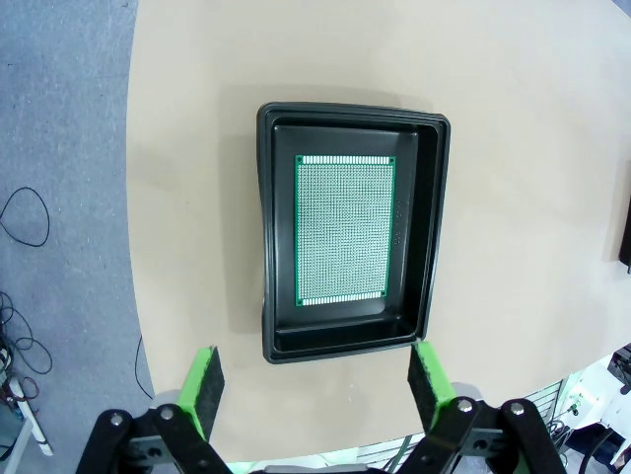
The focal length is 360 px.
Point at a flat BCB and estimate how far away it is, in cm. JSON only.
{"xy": [344, 228], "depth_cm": 27.2}
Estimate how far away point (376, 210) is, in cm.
27.4
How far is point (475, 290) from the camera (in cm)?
33.2
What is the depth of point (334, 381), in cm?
31.8
